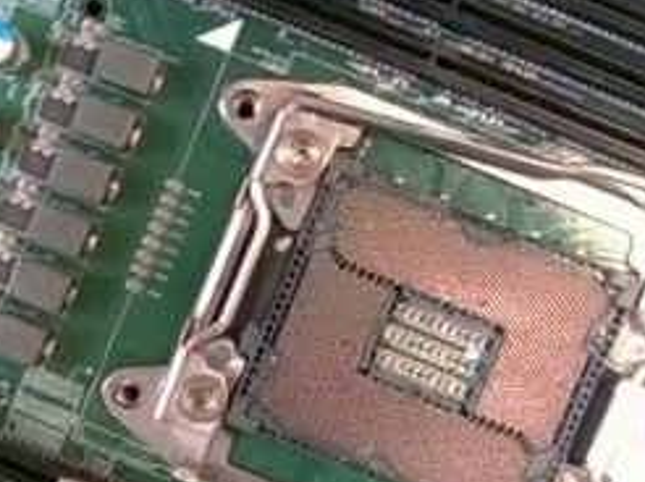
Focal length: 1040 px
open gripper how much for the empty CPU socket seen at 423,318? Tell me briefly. The width across the empty CPU socket seen at 423,318 works out to 5.8 centimeters.
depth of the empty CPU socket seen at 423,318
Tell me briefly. In camera coordinates, the empty CPU socket seen at 423,318 has a depth of 18.5 centimeters.
